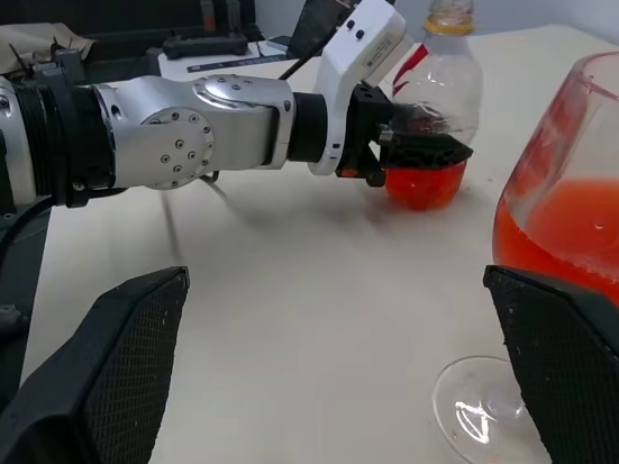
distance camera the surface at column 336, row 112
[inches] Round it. 12
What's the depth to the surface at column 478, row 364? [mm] 251
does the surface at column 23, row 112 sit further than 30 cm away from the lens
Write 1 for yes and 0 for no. 0
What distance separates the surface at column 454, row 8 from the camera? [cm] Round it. 31
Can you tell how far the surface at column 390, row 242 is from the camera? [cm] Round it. 34
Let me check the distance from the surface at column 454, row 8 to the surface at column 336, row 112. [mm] 111
